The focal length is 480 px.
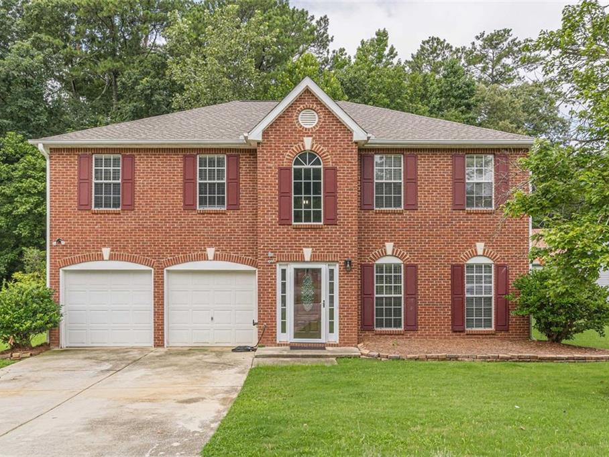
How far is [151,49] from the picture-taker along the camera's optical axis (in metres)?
33.1

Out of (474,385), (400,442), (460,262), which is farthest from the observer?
(460,262)

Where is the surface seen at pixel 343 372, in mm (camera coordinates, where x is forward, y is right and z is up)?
(9928, 788, -2959)

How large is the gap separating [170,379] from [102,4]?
2868 centimetres

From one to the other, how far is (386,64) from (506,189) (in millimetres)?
24622

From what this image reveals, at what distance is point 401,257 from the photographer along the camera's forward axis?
13551mm

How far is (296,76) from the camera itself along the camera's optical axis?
28.3 m

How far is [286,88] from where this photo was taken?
27590mm

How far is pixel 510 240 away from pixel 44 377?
478 inches

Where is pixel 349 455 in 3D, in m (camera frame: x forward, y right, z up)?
(5.60, 0.52, -2.62)

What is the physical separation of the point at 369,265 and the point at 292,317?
8.66 ft

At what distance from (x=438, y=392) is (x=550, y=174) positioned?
4265 mm

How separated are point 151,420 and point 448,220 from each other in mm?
9606

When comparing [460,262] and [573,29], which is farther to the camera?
[460,262]

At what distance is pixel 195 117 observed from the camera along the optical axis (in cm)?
1562

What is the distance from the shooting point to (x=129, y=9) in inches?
1235

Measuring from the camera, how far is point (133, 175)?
1327cm

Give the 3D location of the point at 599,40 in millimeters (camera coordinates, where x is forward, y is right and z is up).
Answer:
(10042, 6028, 3836)

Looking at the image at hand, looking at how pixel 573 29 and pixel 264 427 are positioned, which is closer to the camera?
pixel 264 427

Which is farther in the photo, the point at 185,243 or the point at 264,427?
the point at 185,243

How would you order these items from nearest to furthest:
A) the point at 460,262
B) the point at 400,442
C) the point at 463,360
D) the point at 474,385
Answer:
the point at 400,442 → the point at 474,385 → the point at 463,360 → the point at 460,262

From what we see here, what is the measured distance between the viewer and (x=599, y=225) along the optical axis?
7534mm

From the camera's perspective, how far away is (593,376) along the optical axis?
32.8 feet
